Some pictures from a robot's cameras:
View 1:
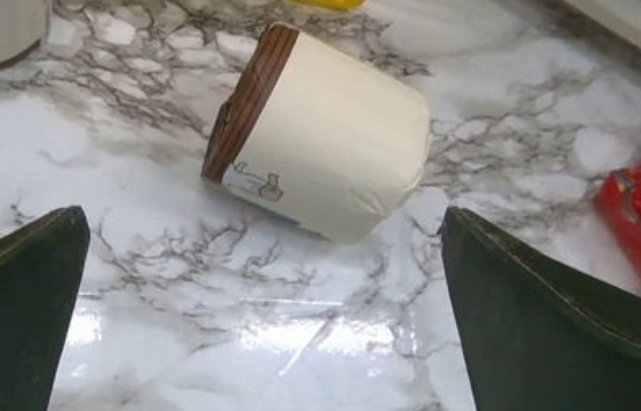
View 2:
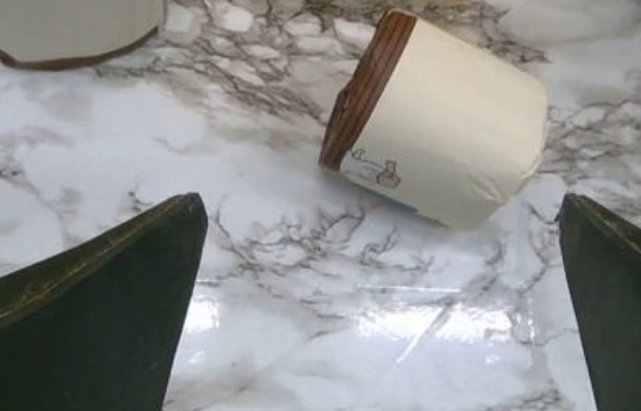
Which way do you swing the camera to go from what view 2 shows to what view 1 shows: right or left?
Right.
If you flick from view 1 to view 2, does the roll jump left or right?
Right.
